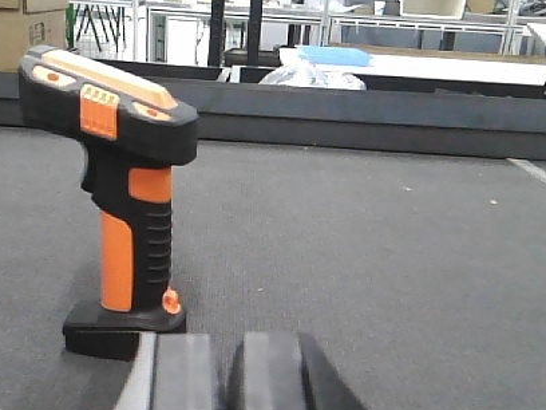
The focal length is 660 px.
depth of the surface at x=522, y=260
611 mm

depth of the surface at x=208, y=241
597 mm

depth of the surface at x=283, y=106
933 mm

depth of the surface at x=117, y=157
374 mm

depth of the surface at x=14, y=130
912 mm

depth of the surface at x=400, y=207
727 mm

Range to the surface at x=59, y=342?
424 mm

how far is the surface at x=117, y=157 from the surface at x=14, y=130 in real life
609 mm

